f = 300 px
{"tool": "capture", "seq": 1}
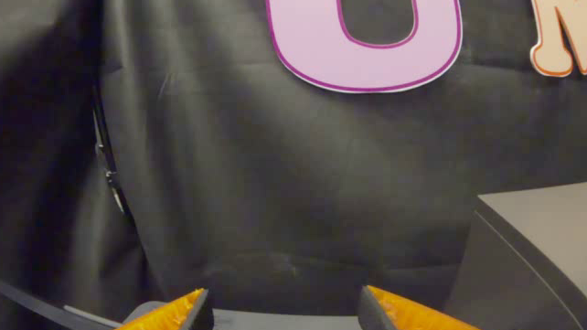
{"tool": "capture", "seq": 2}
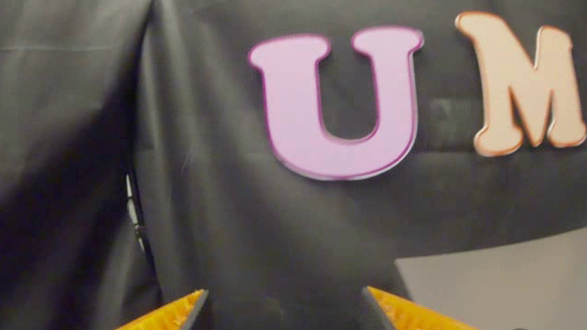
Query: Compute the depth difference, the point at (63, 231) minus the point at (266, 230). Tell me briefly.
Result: Just about -146 millimeters.
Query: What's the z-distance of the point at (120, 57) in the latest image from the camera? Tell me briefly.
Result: Roughly 444 millimeters.
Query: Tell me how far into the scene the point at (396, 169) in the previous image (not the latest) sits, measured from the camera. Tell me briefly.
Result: About 381 millimeters.
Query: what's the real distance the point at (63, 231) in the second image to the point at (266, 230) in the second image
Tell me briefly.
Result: Just about 344 millimeters.
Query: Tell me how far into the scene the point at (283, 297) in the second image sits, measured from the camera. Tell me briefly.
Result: 500 millimeters.
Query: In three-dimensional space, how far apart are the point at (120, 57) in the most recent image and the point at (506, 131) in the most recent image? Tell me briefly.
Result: Around 703 millimeters, point to point.
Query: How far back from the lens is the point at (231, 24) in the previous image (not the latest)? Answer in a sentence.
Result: The camera is 361 millimeters from the point at (231, 24) in the previous image (not the latest).
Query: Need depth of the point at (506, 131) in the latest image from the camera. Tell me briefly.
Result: Roughly 430 millimeters.
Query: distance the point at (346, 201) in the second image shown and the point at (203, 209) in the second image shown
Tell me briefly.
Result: Straight line: 252 millimeters.
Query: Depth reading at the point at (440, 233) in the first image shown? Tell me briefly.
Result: Depth: 394 millimeters.
